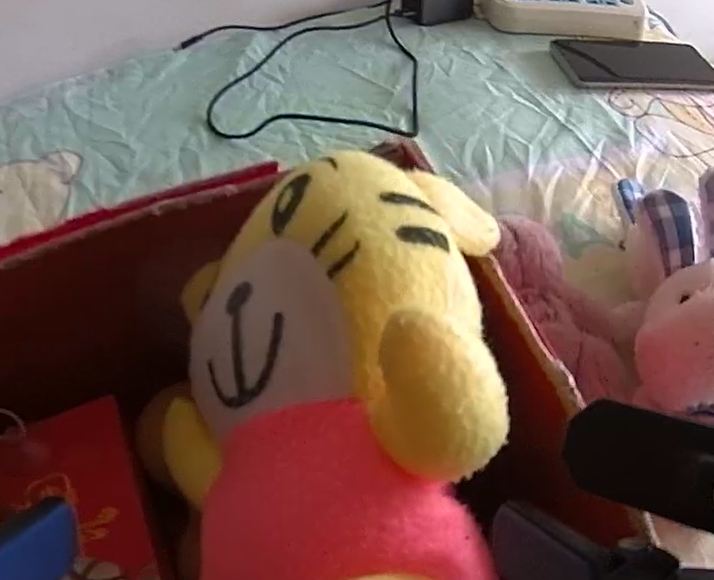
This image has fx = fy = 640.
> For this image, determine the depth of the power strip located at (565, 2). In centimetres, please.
About 56.4 centimetres.
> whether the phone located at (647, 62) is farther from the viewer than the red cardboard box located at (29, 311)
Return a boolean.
True
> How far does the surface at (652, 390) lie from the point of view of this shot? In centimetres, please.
About 26.0 centimetres.
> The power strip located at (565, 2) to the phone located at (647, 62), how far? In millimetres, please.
About 99 millimetres.
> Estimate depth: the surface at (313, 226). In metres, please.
About 0.174 metres.
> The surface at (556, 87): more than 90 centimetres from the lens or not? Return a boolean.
False
